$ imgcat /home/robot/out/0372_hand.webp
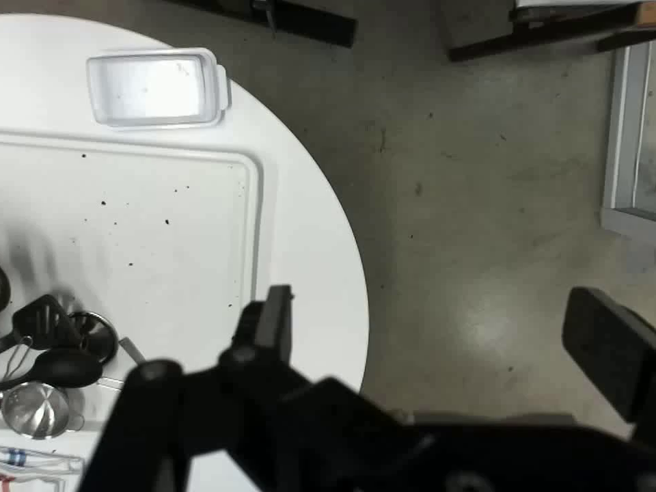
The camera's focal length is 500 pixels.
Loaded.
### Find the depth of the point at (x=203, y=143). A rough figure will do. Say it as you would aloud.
sixty-nine centimetres

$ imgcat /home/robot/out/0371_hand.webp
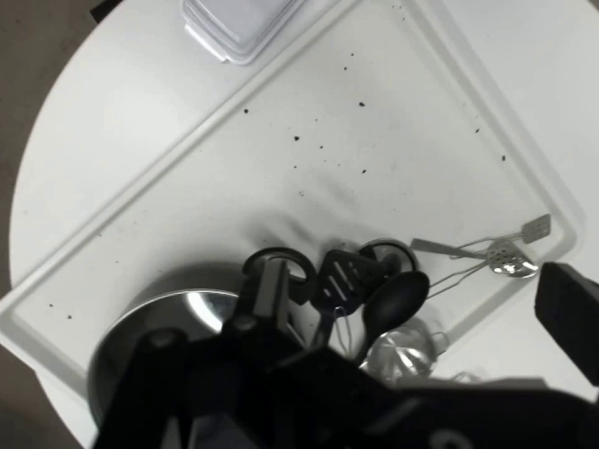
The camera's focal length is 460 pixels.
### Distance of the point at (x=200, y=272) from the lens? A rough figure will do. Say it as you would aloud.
fifty-nine centimetres

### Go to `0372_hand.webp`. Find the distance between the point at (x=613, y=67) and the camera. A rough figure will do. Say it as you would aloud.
one hundred fifty-two centimetres

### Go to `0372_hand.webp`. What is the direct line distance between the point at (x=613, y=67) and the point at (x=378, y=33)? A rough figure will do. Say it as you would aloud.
seventy-three centimetres

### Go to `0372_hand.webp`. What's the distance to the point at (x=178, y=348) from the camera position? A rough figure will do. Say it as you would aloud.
seventy-seven centimetres

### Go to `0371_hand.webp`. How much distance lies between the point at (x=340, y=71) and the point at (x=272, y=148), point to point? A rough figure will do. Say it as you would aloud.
twelve centimetres

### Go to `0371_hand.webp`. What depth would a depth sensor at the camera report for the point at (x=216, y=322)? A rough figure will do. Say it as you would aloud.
sixty-one centimetres

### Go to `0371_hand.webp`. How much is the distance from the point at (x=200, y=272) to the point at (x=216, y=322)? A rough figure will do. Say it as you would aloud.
seven centimetres

